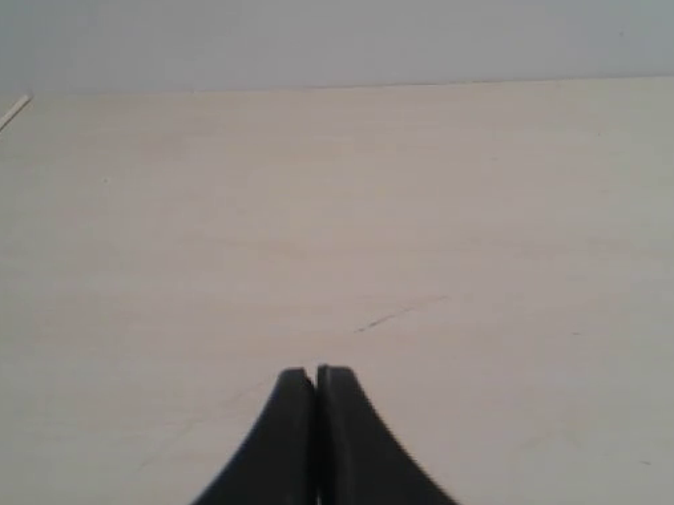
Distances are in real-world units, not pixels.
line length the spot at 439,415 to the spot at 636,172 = 28.7 cm
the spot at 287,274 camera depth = 42.8 cm
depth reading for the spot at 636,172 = 51.0 cm
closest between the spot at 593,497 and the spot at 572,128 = the spot at 593,497
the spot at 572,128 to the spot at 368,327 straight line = 30.2 cm
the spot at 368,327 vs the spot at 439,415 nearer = the spot at 439,415
